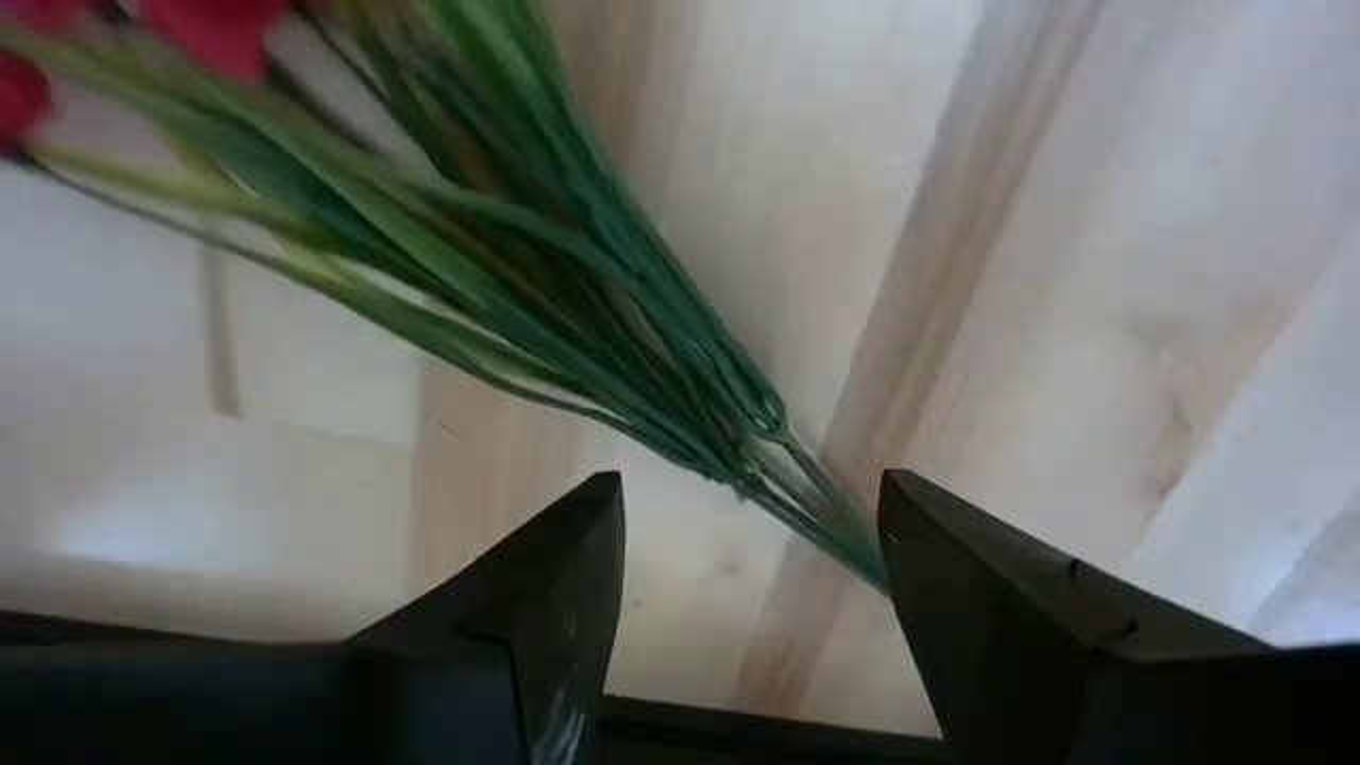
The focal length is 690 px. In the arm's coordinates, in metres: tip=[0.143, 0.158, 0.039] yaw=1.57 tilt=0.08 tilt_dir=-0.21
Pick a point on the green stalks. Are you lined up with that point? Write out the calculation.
Green stalks: pixel (638, 362)
Where the gripper would land: (745, 393)
Error right in the picture ≈ -0.022 m
Error up in the picture ≈ 0.008 m
Picture right, in the arm's axes = (cos(yaw), sin(yaw)) = (cos(1.57), sin(1.57)) = (0.001, 1.000)
Picture up, in the arm's axes = (-sin(yaw), cos(yaw)) = (-1.000, 0.001)
Move = error right × picture right + error up × picture up = -0.022 × (0.001, 1.000) + 0.008 × (-1.000, 0.001) = (-0.008, -0.022) m
Goal = tip + move = (0.143, 0.158) + (-0.008, -0.022) = (0.135, 0.136) m
Length of the move = √((-0.008)² + (-0.022)²) = 0.023 m
Lined up (within 0.02 m)? 0.023 ≥ 0.02, so no
